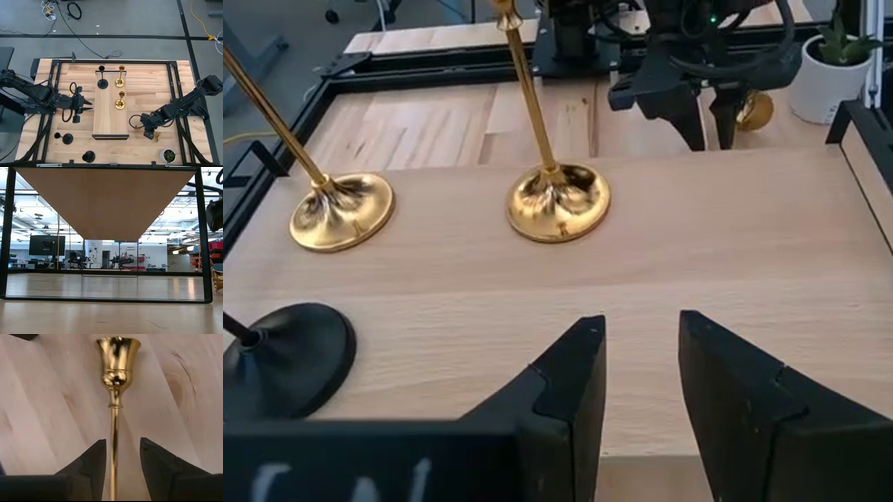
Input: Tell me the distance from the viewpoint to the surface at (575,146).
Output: Its depth is about 55.4 centimetres.
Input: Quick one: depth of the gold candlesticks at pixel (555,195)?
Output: Estimated at 28.1 centimetres.
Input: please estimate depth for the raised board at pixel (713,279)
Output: Roughly 24.1 centimetres.
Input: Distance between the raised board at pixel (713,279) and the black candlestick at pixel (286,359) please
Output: approx 22.2 centimetres
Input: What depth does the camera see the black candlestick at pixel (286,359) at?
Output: Estimated at 23.5 centimetres.
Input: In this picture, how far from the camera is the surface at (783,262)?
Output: The surface at (783,262) sits about 23.9 centimetres away.
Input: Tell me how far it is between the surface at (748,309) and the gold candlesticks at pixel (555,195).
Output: I get 13.1 centimetres.
